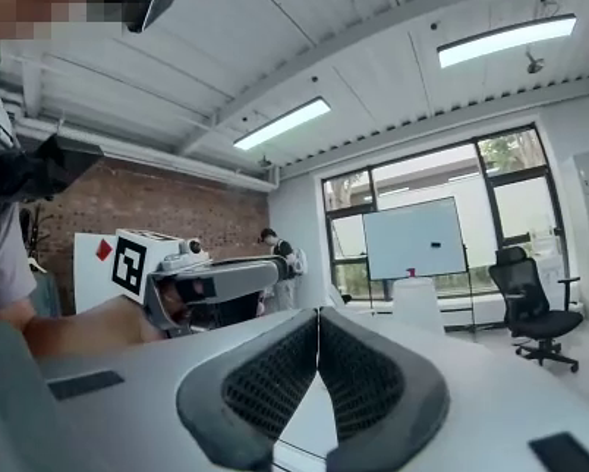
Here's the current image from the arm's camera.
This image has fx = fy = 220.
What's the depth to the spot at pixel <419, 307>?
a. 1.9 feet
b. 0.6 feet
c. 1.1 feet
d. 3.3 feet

a

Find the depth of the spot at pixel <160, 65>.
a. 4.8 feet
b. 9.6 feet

a

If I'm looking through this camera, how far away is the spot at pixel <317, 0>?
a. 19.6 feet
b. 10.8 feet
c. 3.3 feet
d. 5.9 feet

c

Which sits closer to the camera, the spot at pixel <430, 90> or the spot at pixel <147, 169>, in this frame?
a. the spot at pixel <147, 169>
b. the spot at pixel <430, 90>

b

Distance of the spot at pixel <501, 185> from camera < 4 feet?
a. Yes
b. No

b

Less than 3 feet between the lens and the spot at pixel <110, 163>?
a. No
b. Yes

a

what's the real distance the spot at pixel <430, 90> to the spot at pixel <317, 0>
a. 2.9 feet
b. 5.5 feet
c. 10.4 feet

b

